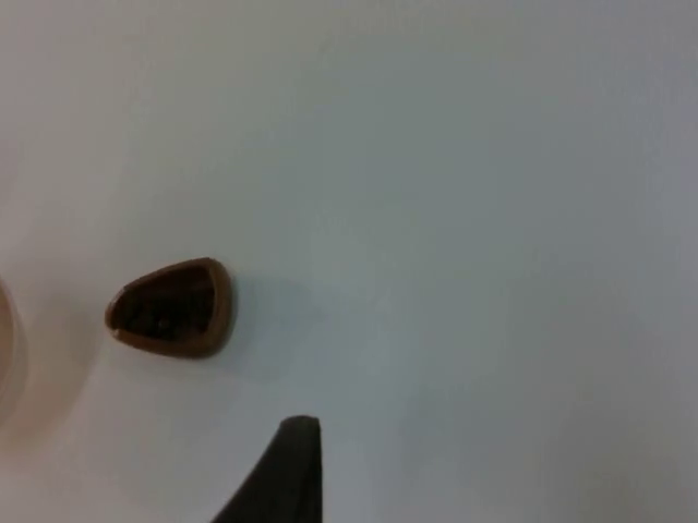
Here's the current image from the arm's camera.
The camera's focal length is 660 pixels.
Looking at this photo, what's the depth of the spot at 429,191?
496 mm
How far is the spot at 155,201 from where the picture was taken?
543 mm
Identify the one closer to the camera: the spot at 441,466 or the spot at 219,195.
The spot at 441,466
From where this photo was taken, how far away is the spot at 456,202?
487 mm
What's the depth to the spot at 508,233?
467 mm
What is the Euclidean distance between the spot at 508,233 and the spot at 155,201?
282 mm
